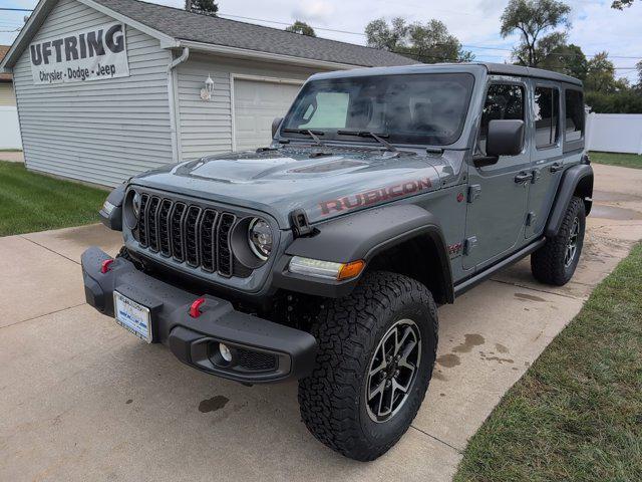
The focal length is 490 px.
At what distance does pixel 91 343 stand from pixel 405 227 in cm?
253

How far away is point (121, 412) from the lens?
2.75m

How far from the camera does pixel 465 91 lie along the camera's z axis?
310cm

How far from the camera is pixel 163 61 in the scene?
27.0 feet

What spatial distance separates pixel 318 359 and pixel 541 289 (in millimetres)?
3316

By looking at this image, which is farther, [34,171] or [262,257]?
[34,171]

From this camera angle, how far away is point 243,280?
2152 millimetres

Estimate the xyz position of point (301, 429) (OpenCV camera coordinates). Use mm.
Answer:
(-105, 1005, 2631)

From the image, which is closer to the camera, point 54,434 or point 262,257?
point 262,257

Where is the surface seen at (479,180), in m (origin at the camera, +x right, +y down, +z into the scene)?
(1.00, -0.38, 3.10)

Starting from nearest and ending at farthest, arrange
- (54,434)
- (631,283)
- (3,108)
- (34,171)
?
(54,434)
(631,283)
(34,171)
(3,108)

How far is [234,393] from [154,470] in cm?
71

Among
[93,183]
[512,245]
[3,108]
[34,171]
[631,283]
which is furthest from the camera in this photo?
[3,108]

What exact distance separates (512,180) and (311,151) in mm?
1427

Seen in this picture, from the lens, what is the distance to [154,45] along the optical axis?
826 centimetres

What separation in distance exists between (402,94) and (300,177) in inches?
49.1

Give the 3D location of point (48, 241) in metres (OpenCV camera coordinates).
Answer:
(-3.47, 0.01, 6.27)

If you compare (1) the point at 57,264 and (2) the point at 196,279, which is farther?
(1) the point at 57,264

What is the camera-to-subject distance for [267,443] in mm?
2516

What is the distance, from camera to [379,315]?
7.09ft

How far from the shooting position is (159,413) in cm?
275

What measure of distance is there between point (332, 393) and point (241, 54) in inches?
302

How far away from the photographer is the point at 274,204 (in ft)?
6.89
